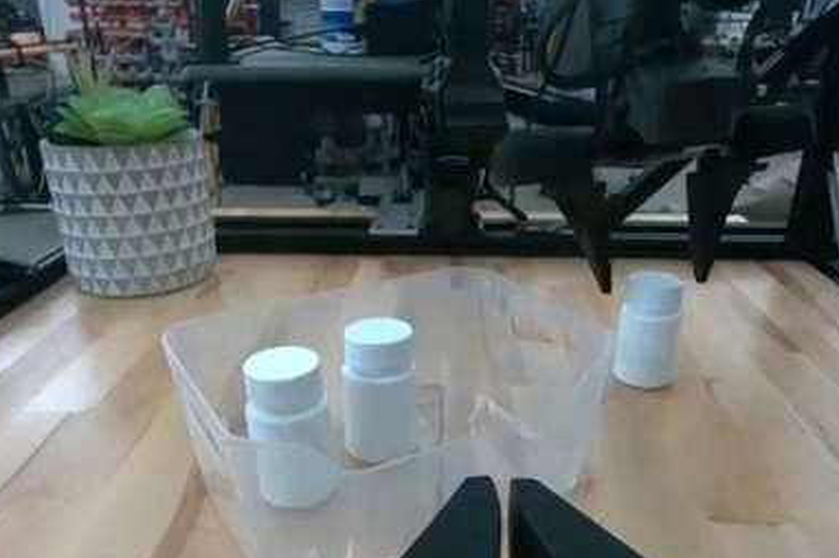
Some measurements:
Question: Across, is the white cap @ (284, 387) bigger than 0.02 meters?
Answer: Yes

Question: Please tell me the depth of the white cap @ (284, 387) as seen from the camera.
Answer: About 315 millimeters

